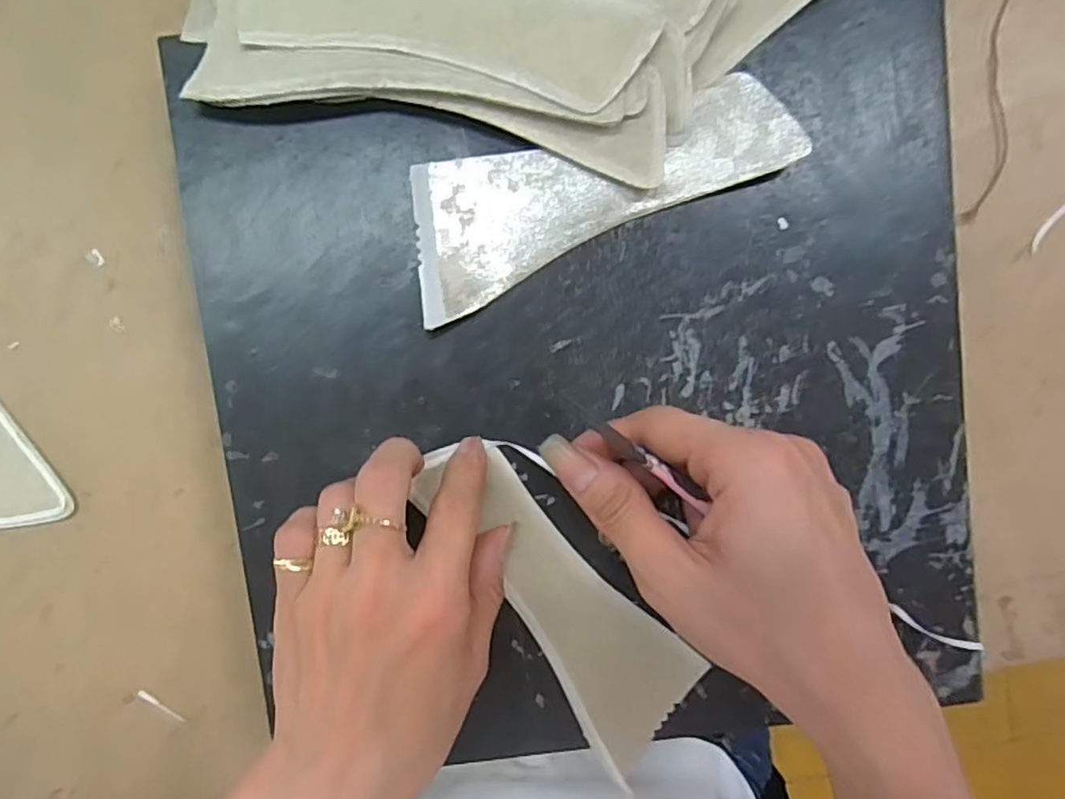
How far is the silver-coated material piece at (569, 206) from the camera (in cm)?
25.0
